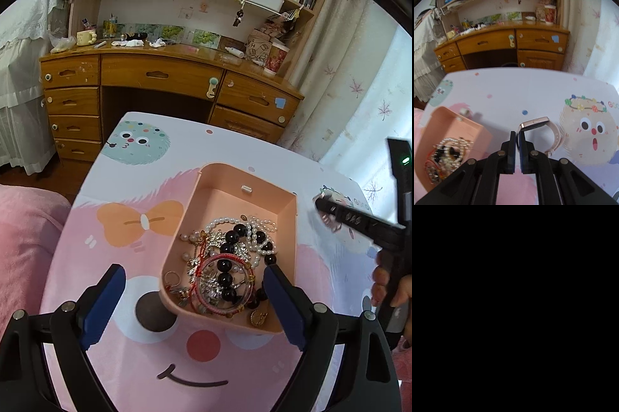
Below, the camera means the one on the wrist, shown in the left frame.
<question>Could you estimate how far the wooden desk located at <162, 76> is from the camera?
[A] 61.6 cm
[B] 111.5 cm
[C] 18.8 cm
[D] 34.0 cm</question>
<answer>A</answer>
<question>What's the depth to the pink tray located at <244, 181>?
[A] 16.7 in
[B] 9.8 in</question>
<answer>B</answer>
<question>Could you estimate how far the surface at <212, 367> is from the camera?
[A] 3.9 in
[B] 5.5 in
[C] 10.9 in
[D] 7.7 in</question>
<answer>B</answer>
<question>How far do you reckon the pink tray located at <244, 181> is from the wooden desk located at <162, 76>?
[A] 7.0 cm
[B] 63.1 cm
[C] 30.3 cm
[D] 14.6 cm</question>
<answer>B</answer>
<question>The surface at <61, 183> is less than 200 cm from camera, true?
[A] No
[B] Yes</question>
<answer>B</answer>
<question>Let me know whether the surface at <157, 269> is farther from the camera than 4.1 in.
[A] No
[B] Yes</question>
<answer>B</answer>
